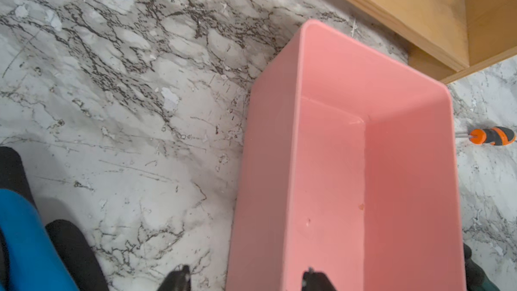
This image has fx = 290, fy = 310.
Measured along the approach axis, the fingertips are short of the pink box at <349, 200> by 14.2cm.
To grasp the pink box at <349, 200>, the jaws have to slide right.
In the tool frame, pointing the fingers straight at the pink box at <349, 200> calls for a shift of 9.6cm right and 9.3cm down.
